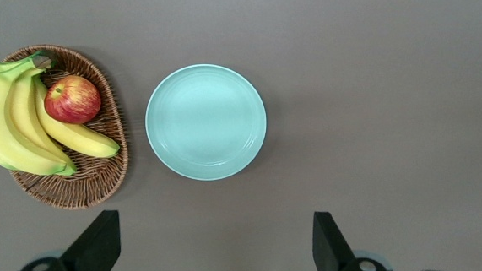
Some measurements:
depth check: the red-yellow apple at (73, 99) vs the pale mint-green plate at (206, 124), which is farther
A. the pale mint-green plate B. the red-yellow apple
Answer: A
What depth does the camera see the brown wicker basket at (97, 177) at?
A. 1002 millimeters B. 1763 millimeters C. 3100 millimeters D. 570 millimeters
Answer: D
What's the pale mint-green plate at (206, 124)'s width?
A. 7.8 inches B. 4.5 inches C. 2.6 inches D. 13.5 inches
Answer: A
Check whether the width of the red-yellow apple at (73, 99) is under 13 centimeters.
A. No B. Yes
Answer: B
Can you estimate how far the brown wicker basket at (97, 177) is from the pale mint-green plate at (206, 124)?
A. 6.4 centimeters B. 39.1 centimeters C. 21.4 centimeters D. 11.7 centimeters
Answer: C
